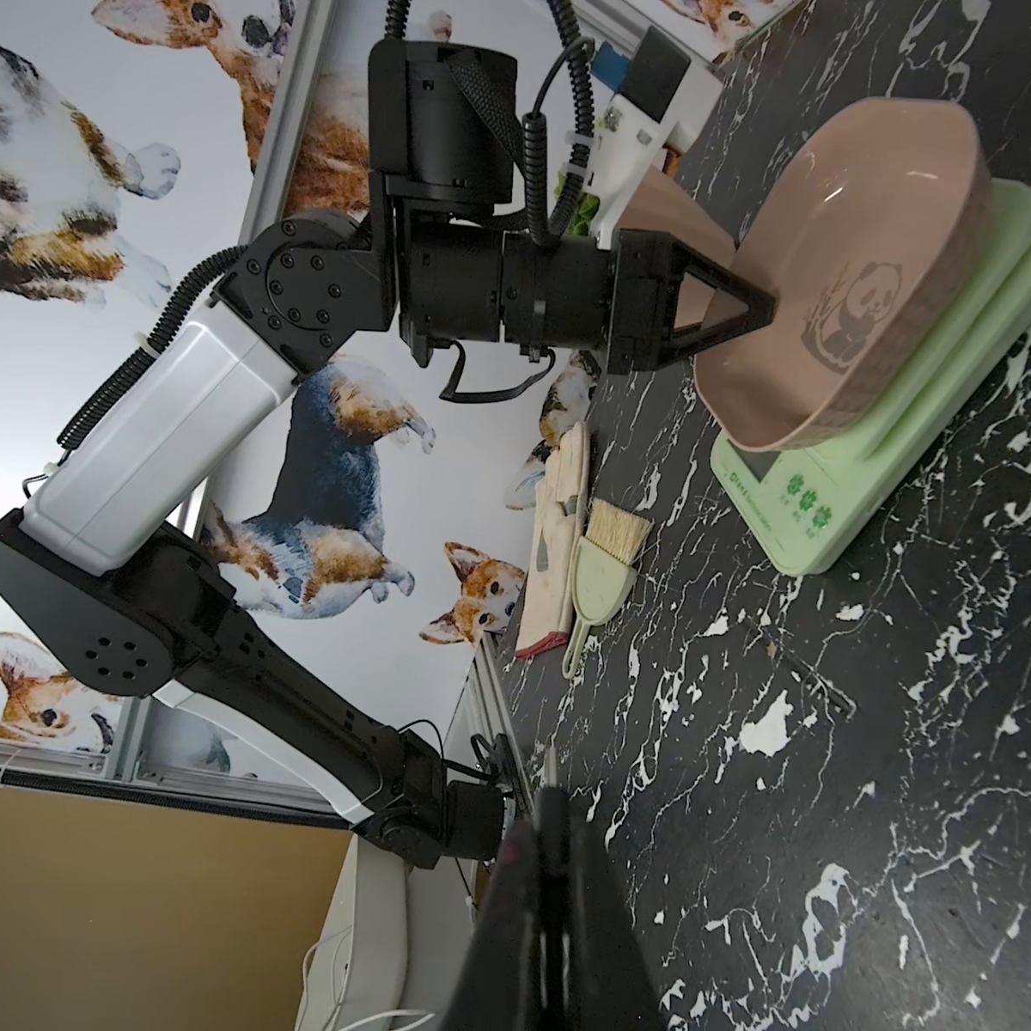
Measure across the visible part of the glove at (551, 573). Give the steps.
Real size ~ 24.8 cm
Endpoints: (541, 653), (570, 429)
Size in the image = sqrt((570 - 541)**2 + (653 - 429)**2) = 226 px
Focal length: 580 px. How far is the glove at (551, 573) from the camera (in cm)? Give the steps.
Depth = focal length * real size / size in the image = 580 * 24.8 / 226 = 63.6 cm
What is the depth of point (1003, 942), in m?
0.191
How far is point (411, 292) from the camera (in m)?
0.287
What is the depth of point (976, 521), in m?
0.238
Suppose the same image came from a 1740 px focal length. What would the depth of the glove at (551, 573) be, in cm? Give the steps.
Depth = focal length * real size / size in the image = 1740 * 24.8 / 226 = 190.9 cm
